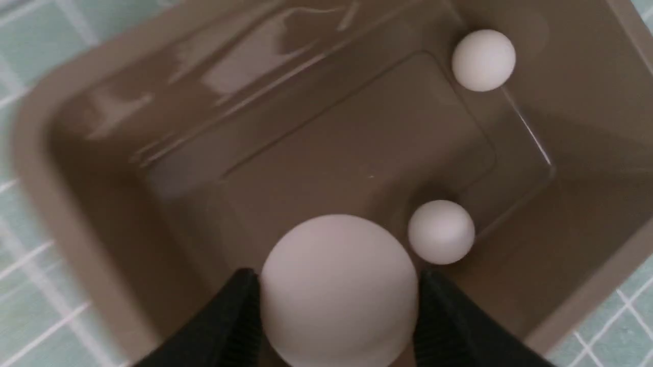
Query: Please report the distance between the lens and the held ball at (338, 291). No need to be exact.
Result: approximately 4 inches
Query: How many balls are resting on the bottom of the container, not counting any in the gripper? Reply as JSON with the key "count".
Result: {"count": 2}
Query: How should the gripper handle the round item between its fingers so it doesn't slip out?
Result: Grip it gently but firmly around its middle.
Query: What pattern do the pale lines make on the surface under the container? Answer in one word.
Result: Grid
